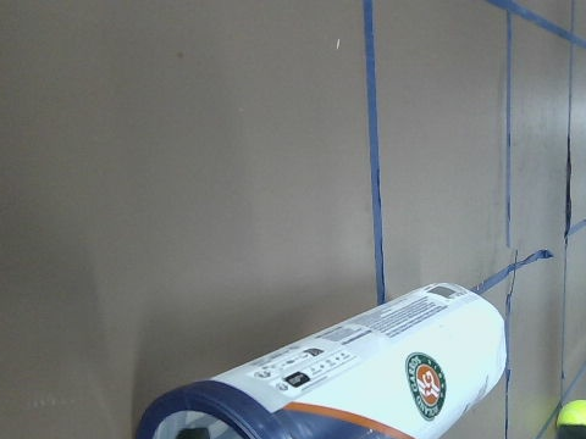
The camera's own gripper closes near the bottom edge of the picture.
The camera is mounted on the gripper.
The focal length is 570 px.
Depth-wise, along the approach, the tennis ball bucket at [316, 423] lies in front of the fingers by 3 cm.
To reach the tennis ball bucket at [316, 423], the hand has to go left.
